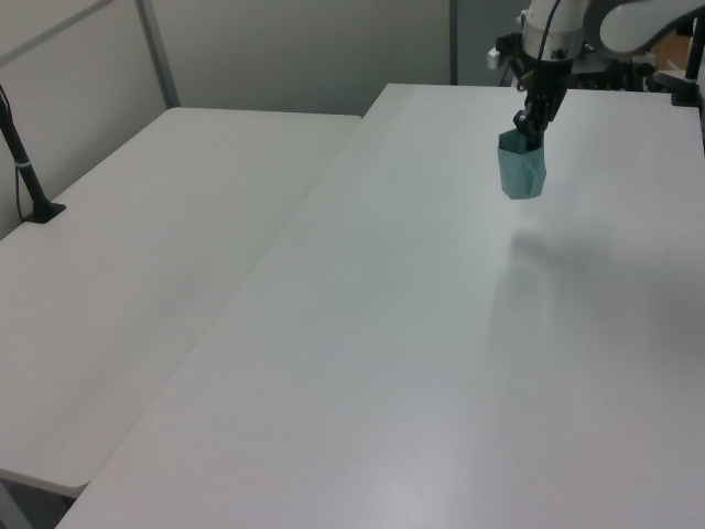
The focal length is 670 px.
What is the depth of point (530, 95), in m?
1.079
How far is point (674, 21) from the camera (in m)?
0.860
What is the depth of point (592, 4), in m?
0.895
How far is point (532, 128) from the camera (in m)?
1.112
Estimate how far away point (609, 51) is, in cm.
89.8
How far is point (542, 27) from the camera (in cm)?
98.8
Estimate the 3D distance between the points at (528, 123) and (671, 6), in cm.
28.8
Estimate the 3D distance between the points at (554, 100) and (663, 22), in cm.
26.0
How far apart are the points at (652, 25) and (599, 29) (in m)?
0.064
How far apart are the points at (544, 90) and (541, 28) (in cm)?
10.6
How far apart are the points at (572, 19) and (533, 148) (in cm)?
25.1
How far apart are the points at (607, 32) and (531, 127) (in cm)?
24.4
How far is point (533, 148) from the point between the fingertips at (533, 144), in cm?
1.2
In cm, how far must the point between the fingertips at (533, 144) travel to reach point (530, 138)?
3.0
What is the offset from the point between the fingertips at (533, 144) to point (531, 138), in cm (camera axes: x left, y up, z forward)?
1.1, 0.6, -2.8
